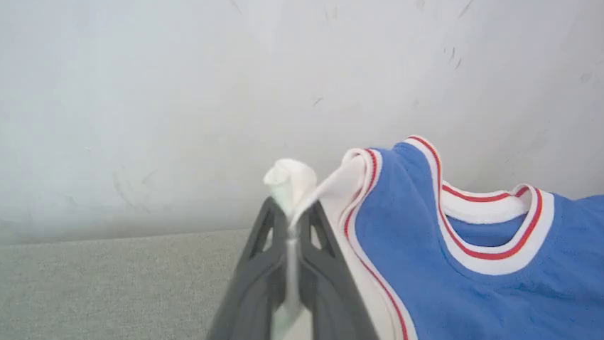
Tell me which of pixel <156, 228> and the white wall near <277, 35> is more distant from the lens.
pixel <156, 228>
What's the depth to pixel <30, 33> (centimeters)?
around 31.0 cm
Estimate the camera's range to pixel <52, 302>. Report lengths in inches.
around 12.5 in
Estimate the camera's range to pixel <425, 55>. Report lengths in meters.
around 0.415 m
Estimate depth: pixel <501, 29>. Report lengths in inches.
around 16.2 in
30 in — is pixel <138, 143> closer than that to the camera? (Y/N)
Y
